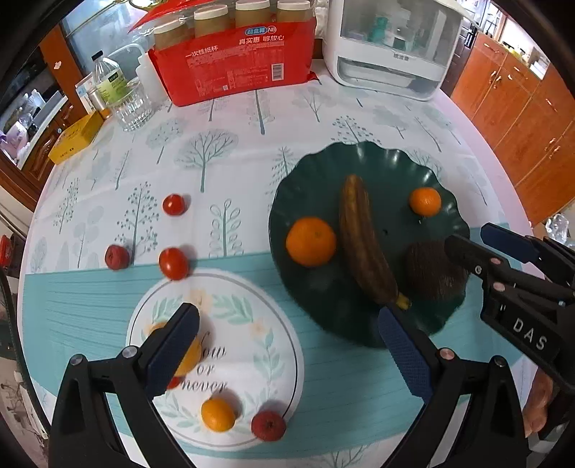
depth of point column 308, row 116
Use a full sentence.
The distance from the camera to point column 308, row 116 is 31.1 centimetres.
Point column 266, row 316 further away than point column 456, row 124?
No.
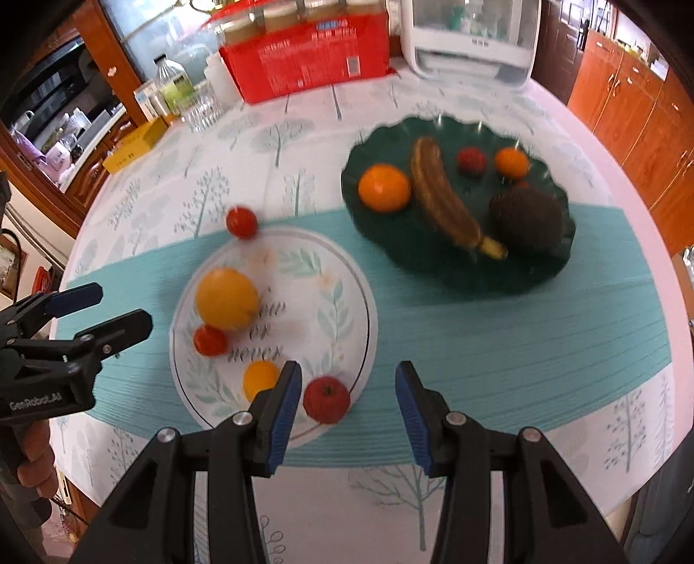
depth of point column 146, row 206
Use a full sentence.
The distance from the camera to point column 146, row 206 is 31.8 centimetres.
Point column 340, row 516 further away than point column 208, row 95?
No.
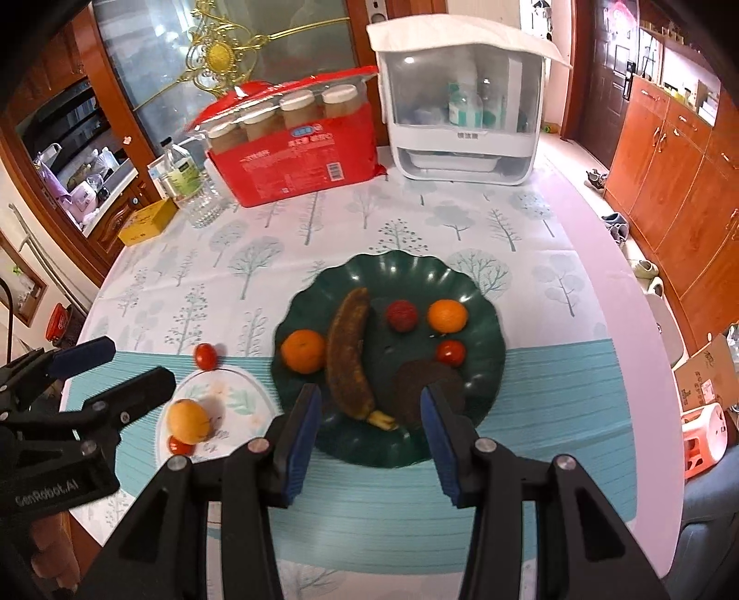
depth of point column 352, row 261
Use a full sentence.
The distance from the camera to point column 352, row 261 is 33.7 centimetres.
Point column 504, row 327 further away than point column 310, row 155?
No.
